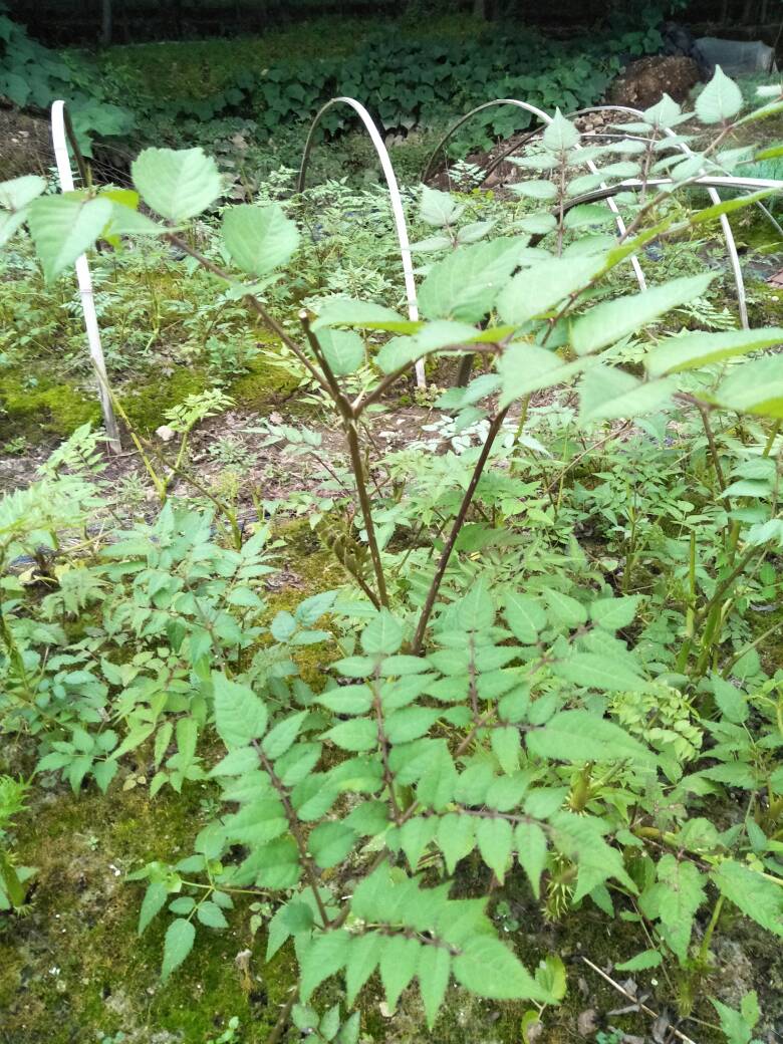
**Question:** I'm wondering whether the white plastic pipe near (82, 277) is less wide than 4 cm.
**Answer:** yes

